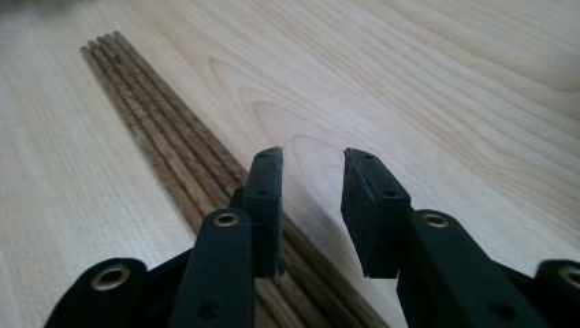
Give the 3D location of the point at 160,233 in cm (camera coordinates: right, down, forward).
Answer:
(-5.3, 2.9, 12.2)

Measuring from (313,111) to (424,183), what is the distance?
6.2cm

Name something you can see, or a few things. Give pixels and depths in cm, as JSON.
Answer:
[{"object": "chopsticks", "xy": [157, 129], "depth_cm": 14.8}]

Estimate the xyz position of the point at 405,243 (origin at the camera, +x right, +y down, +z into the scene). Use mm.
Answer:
(27, 19, 69)

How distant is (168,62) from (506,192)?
7.33 inches

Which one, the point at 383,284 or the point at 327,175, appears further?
the point at 327,175

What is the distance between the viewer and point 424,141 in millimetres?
137

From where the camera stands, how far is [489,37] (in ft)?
0.565

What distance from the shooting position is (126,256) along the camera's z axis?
11.8cm

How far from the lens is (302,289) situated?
0.349 ft

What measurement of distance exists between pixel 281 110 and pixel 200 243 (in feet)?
0.336

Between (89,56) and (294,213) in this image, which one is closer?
(294,213)

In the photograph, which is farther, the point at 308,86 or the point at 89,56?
the point at 89,56

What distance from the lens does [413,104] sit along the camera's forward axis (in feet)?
0.490

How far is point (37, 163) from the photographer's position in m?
0.145

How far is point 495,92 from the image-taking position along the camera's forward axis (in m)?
0.150

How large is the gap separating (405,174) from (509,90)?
0.254 feet

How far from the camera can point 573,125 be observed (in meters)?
0.138
